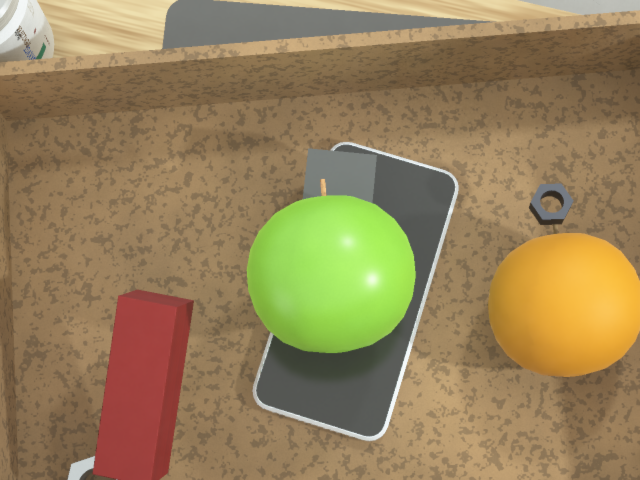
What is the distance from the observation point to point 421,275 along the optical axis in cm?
73.1

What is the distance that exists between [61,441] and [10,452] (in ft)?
0.097

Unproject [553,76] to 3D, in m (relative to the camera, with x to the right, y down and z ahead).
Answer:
(0.133, -0.093, 0.765)

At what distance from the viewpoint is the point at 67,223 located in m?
0.747

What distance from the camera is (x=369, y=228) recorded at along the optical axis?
64.1cm

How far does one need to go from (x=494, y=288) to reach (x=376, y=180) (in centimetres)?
9.9

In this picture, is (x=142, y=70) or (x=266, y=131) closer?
(x=142, y=70)

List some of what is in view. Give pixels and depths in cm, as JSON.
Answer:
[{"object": "block", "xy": [142, 386], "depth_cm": 66.3}]

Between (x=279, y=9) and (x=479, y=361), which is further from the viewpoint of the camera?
(x=279, y=9)

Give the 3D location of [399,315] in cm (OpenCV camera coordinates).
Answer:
(3.9, 3.7, 65.6)

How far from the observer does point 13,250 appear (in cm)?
74.4

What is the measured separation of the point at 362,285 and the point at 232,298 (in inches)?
4.94

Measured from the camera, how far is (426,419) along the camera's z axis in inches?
28.41

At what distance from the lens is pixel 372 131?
0.758 meters

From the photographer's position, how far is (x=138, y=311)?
661 mm

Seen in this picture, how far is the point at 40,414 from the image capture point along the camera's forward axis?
724 mm

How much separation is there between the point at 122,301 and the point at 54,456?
0.112 metres
